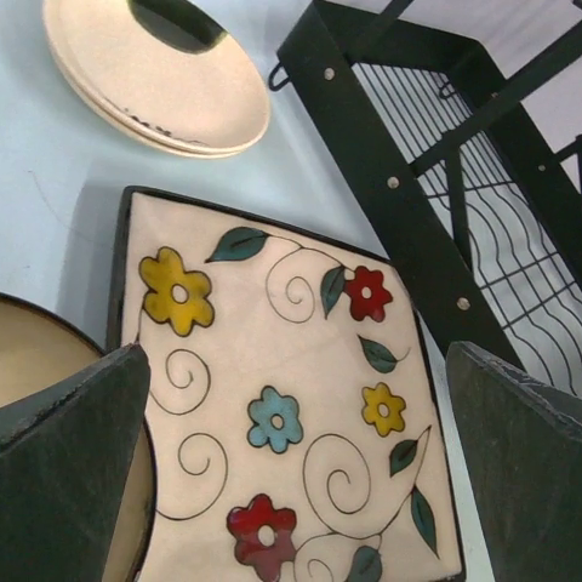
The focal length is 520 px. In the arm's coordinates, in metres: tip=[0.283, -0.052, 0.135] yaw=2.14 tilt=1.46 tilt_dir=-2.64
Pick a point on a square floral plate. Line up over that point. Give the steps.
Square floral plate: pixel (266, 314)
Where the gripper would land: (150, 448)
Error right in the image ≈ 0.058 m
Error up in the image ≈ 0.087 m
Image right, in the arm's axes = (cos(yaw), sin(yaw)) = (cos(2.14), sin(2.14)) = (-0.539, 0.842)
Image up, in the arm's axes = (-sin(yaw), cos(yaw)) = (-0.842, -0.539)
Move = error right × image right + error up × image up = 0.058 × (-0.539, 0.842) + 0.087 × (-0.842, -0.539) = (-0.105, 0.002) m
Goal = tip + move = (0.283, -0.052) + (-0.105, 0.002) = (0.178, -0.050) m
Length of the move = √((-0.105)² + 0.002²) = 0.105 m
Lined up to begin with (within 0.02 m)? 0.105 ≥ 0.02, so no
